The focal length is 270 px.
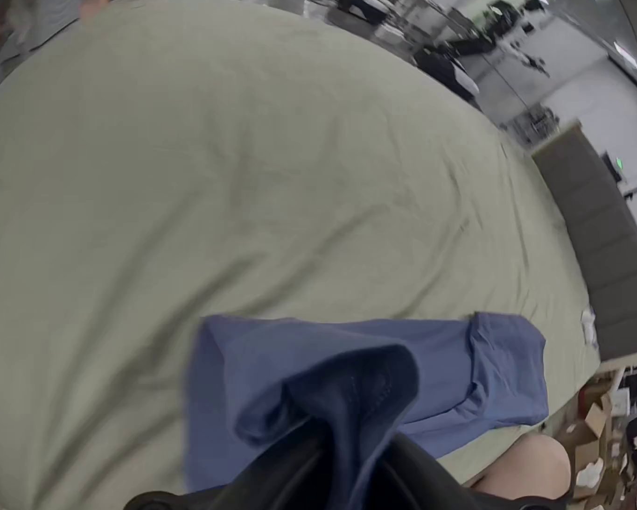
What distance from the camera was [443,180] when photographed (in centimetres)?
45.0

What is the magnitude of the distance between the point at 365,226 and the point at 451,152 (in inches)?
15.46

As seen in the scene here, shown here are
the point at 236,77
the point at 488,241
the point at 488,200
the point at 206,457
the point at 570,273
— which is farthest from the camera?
the point at 570,273

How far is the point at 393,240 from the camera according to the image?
0.322 metres

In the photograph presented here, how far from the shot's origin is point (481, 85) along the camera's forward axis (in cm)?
257.3

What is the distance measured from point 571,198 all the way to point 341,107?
120.9 centimetres

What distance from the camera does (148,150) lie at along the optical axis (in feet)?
0.814

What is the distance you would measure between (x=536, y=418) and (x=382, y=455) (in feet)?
1.403

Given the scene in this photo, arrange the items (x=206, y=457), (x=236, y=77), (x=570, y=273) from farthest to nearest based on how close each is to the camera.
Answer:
1. (x=570, y=273)
2. (x=236, y=77)
3. (x=206, y=457)

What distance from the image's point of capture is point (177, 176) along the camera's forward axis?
0.248m

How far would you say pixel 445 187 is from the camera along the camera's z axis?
44.1 centimetres

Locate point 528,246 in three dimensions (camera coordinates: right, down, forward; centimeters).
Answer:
(52.8, -4.1, 53.4)

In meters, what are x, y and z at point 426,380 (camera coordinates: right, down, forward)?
(0.107, 0.123, 0.228)

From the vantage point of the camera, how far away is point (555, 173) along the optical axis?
0.940m

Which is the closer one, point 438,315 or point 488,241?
point 438,315

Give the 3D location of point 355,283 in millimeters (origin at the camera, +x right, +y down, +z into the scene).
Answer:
(38, 29, 272)

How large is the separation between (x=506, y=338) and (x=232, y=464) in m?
0.387

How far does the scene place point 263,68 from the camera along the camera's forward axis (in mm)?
399

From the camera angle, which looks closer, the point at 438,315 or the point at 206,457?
the point at 206,457

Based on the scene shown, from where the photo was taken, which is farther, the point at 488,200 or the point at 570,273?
the point at 570,273

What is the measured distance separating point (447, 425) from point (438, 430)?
1.4 cm

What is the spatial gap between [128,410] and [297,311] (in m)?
0.170

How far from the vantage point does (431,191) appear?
41.3 cm
